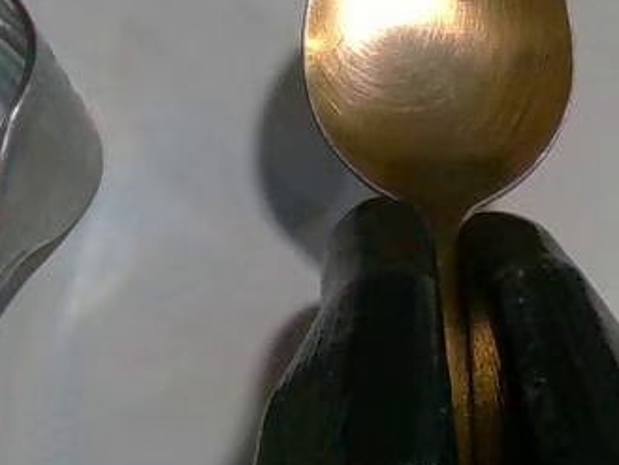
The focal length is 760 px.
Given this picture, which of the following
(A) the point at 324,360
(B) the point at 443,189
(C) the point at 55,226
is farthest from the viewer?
(C) the point at 55,226

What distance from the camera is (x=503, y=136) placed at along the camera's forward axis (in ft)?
0.365

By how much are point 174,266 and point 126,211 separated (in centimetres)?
1.5

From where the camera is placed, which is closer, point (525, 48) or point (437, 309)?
point (437, 309)

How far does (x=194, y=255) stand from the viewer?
136 millimetres

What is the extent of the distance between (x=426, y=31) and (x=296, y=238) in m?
0.044

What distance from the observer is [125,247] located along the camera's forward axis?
0.450ft

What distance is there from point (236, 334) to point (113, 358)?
1.9 cm

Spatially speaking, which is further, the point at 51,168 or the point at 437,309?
the point at 51,168

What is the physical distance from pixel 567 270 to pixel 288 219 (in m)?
0.068

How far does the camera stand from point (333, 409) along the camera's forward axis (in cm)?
6.3

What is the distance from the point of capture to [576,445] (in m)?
0.060

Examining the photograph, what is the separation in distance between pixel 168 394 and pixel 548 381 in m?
0.074

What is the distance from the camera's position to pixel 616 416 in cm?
6.0

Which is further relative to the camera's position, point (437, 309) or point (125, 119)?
point (125, 119)

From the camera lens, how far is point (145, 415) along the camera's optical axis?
0.122m

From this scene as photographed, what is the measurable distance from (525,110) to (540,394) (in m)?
0.059

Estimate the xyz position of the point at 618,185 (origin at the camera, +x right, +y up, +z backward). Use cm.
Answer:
(5.6, 0.8, -13.4)

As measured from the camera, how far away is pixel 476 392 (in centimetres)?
7.8

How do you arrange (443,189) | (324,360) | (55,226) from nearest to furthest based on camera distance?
(324,360) → (443,189) → (55,226)

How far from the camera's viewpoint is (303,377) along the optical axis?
2.70 inches

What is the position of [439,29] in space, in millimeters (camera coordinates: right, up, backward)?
(20, 31, -113)

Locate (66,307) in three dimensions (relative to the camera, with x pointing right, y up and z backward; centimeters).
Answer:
(-4.0, -1.2, -13.2)
